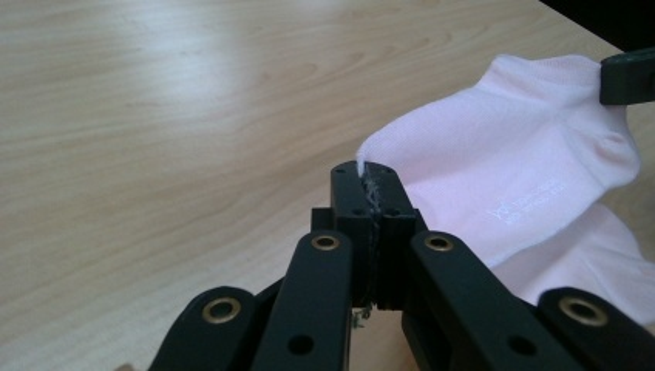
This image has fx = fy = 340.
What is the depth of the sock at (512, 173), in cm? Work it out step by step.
Real size ≈ 6.8 cm
Opposite edges: (462, 91), (551, 236)
Size in pixels = √((551 − 462)² + (236 − 91)²) = 170 px
Distance = focal length × real size / size in pixels = 340 × 6.8 / 170 = 13.6 cm
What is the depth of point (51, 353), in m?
0.127
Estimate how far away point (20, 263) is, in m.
0.144
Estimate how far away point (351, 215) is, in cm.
8.0
